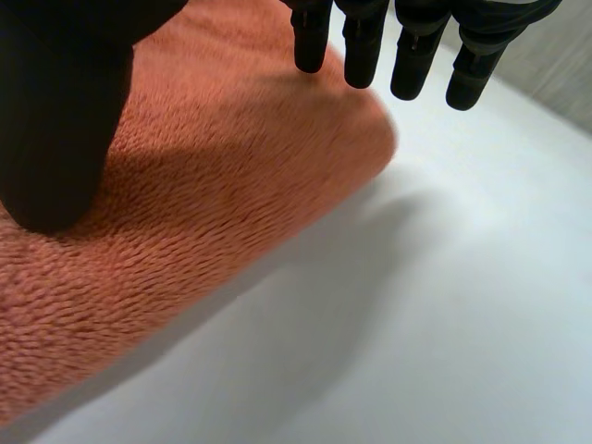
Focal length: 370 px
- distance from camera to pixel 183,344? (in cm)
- 11.9 cm
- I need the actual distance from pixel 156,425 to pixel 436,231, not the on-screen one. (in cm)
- 16.3 cm
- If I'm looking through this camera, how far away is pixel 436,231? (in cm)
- 20.2 cm
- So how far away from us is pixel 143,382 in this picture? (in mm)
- 108 mm
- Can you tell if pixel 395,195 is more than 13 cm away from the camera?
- Yes
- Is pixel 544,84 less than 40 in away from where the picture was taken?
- Yes
